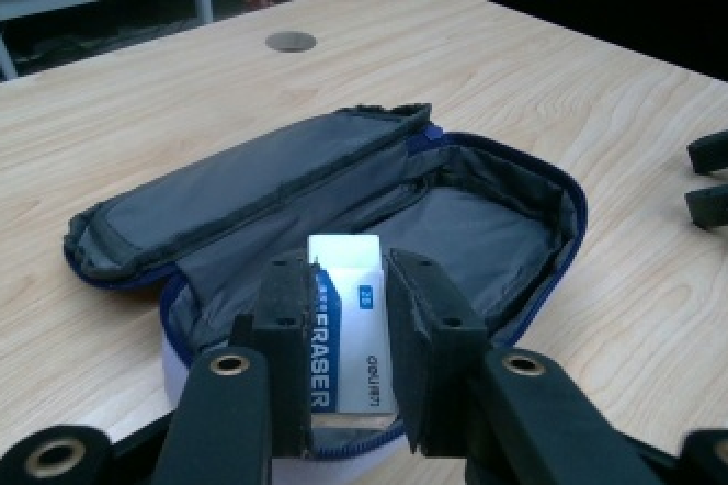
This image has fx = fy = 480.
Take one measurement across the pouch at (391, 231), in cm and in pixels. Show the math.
Actual span ≈ 23.5 cm
Endpoints: (92, 284), (585, 198)
Apparent span = sqrt((585 - 92)^2 + (284 - 198)^2) = 500 px
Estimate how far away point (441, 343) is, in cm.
7.5
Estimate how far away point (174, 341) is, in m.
0.18
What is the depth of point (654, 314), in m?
0.24
